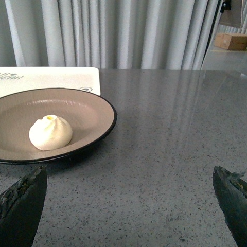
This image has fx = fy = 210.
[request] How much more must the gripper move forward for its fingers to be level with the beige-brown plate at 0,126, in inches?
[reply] Looks like 7.7 inches.
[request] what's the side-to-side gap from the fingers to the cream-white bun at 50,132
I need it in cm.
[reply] It's 8.1 centimetres left.
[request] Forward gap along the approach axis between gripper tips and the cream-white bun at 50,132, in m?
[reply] Approx. 0.143 metres.
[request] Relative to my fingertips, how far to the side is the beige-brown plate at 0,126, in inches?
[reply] I'd say 6.9 inches left.
